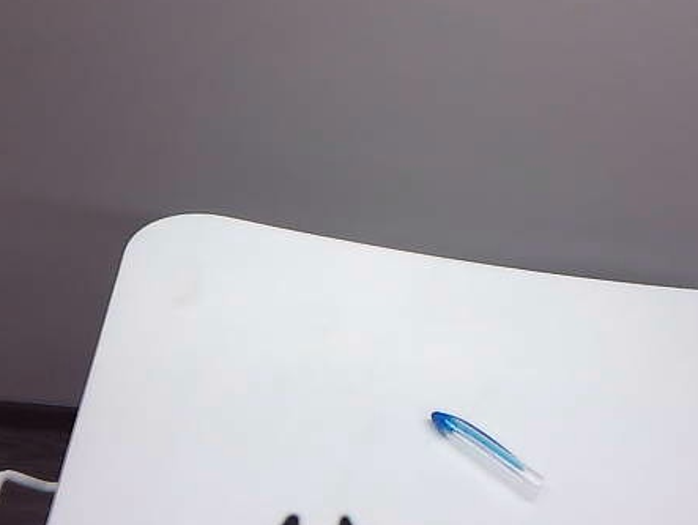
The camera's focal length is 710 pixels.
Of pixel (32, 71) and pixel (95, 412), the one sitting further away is pixel (32, 71).
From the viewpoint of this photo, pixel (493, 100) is 695 mm away.
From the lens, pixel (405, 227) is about 795 mm away.
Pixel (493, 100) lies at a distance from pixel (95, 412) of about 493 mm.
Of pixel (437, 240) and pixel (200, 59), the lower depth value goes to pixel (200, 59).
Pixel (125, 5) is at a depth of 643 mm.
